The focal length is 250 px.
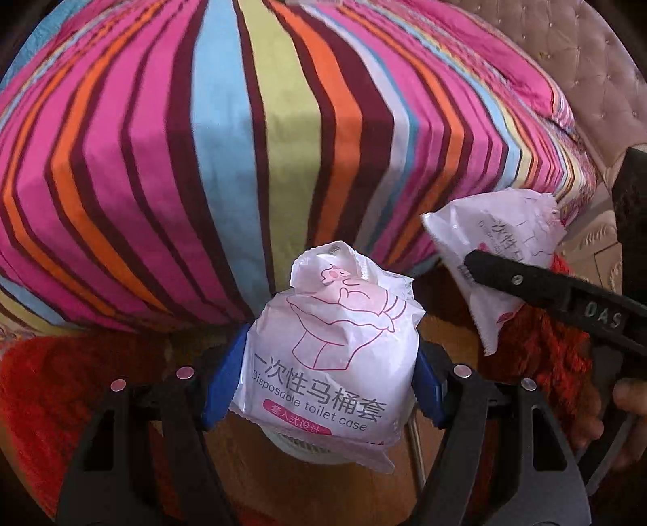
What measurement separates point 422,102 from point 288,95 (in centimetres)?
10.0

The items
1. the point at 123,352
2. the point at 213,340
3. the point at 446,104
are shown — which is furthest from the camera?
the point at 213,340

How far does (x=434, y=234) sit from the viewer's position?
0.433 ft

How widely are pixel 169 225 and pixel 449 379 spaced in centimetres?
16.5

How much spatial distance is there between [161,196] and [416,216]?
0.689 feet

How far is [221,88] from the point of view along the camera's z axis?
0.339 ft

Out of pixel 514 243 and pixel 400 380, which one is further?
pixel 514 243

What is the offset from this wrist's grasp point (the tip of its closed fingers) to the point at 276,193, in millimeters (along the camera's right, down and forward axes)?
(-29, -78, 16)

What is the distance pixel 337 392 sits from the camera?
7.3cm

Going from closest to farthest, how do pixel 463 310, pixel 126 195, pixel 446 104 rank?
pixel 126 195 < pixel 446 104 < pixel 463 310

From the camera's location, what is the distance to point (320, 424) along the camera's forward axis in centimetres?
7.5

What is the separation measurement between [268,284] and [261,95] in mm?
180

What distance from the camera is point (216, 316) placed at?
0.309m

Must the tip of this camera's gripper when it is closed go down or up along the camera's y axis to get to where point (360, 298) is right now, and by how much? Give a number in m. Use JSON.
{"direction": "up", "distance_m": 0.022}

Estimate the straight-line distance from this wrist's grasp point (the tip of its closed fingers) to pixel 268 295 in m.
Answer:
0.164

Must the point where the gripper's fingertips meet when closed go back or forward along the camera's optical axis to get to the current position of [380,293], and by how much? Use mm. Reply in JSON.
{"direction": "back", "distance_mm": 44}

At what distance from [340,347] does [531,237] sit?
13.3 centimetres

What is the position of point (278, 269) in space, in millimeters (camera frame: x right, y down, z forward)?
(-42, 6, 229)

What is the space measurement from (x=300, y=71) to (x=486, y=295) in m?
0.172

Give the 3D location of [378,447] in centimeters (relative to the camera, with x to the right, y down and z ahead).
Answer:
(2.1, 7.0, 7.4)

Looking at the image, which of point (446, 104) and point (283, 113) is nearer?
point (283, 113)

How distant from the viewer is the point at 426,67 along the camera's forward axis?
165mm

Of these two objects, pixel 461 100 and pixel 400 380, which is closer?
pixel 400 380

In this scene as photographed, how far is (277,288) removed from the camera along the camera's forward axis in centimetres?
26.4

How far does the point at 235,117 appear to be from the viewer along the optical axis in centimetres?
10.5

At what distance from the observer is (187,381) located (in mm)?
63

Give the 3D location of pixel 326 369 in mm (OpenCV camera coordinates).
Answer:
(1, 34, 75)
